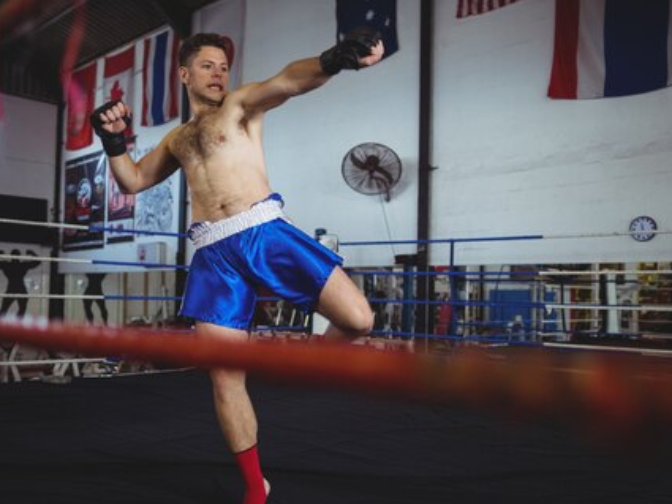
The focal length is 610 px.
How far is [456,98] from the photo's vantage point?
544 cm

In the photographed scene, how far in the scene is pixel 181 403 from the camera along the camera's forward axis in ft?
10.1

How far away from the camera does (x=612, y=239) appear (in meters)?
4.47

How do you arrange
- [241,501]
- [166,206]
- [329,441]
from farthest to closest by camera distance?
[166,206]
[329,441]
[241,501]

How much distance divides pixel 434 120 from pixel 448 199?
75 cm

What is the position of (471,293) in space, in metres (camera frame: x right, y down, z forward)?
(1.39, 0.43, 6.27)

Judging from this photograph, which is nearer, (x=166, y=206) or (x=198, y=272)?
(x=198, y=272)

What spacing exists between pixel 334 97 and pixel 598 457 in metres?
4.83

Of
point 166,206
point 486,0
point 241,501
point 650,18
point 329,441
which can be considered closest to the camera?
point 241,501

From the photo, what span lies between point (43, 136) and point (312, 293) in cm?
977

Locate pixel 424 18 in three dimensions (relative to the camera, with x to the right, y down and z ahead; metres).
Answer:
(0.79, -2.11, 5.60)

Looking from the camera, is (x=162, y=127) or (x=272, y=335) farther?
(x=162, y=127)

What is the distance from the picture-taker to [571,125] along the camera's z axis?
477 centimetres

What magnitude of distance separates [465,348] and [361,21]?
11.0 ft

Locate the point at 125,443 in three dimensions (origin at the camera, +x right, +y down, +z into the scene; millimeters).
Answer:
(-779, 708, 2186)

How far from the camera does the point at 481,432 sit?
258 cm

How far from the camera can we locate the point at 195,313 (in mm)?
1614

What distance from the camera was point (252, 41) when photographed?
7094 mm

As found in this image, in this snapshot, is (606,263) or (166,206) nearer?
(606,263)

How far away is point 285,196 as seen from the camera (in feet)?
21.9

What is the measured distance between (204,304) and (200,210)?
0.27 m

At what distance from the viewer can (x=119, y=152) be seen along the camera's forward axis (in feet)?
5.68

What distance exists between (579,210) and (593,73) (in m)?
1.02
